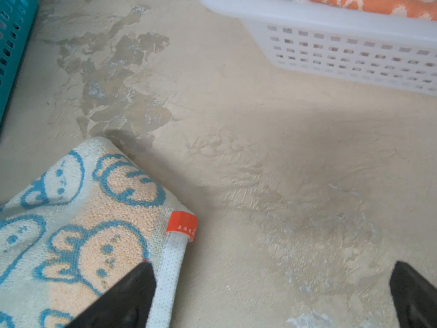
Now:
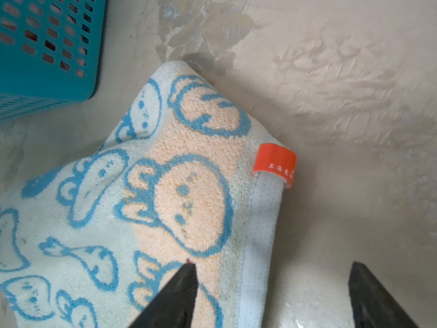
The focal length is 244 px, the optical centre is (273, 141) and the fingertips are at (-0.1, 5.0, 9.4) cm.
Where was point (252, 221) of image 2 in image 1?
[163, 267]
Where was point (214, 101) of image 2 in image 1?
[137, 177]
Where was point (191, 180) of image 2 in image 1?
[115, 241]
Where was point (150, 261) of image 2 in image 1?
[61, 316]
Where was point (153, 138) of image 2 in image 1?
[74, 205]
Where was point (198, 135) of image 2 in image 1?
[123, 206]
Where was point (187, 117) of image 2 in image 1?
[114, 190]
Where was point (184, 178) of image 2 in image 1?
[109, 240]
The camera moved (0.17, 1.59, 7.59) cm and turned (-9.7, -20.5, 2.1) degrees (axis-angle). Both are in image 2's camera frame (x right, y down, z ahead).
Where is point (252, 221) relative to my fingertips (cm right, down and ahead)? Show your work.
In image 1: (163, 267)
Lens distortion: small, but non-square pixels can throw off triangulation
Estimated depth ≈ 11.6 cm
Right of the camera ≈ -1.0 cm
Down from the camera ≈ 3.6 cm
Offset = (right, down, depth) - fingertips = (-1.0, 3.6, 11.6) - (-0.1, 5.0, 9.4) = (-0.9, -1.4, 2.2) cm
Between the fingers? no
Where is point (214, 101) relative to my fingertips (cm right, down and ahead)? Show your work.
In image 1: (137, 177)
Lens distortion: small, but non-square pixels can throw off triangulation
Estimated depth ≈ 13.9 cm
Right of the camera ≈ -3.4 cm
Down from the camera ≈ -2.1 cm
Offset = (right, down, depth) - fingertips = (-3.4, -2.1, 13.9) - (-0.1, 5.0, 9.4) = (-3.3, -7.1, 4.5) cm
Between the fingers? no
